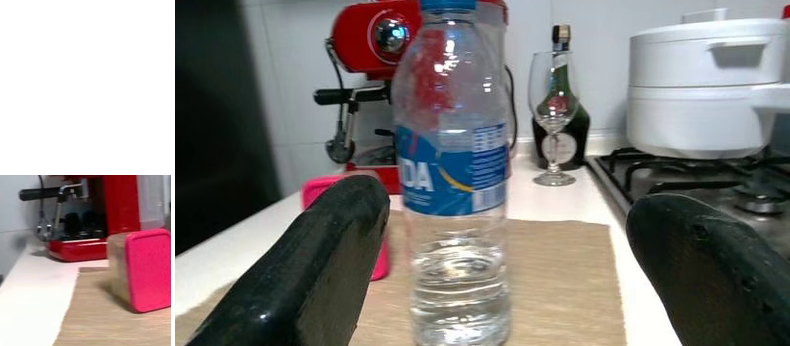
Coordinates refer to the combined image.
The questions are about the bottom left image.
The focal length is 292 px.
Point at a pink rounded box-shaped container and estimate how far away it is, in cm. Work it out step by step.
Position in the image: (145, 270)
Opposite edges: (138, 231), (146, 312)
Apparent span = sqrt((146 - 138)^2 + (312 - 231)^2) = 81 px
True span ≈ 9.1 cm
Depth = focal length * true span / apparent span = 292 * 9.1 / 81 = 32.8 cm
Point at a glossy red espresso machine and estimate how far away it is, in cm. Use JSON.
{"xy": [105, 185], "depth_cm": 57.4}
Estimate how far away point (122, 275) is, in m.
0.339
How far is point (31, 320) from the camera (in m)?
0.346
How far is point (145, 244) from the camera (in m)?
0.325
